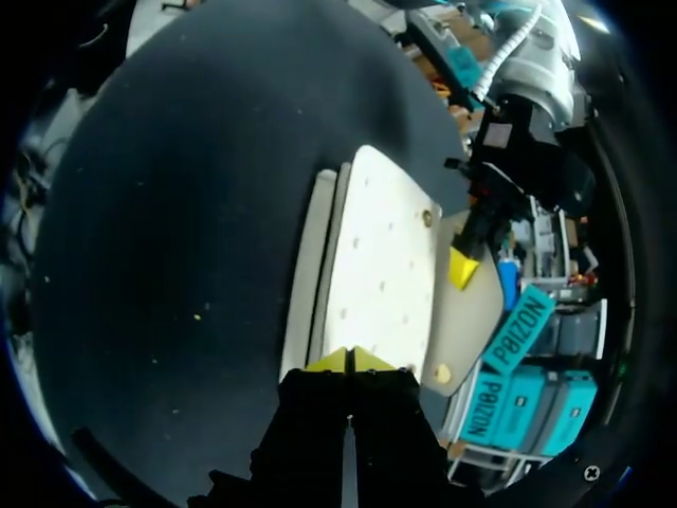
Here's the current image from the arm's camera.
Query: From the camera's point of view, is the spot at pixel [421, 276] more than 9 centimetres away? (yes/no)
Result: yes
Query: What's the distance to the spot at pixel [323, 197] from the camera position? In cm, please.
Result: 18.1 centimetres
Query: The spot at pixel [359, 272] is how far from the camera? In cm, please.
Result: 14.5 centimetres
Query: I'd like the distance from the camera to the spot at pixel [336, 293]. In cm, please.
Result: 13.3 centimetres
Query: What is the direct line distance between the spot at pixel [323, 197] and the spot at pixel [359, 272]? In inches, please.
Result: 3.0 inches
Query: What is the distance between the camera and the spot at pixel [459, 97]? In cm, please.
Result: 94.4 centimetres
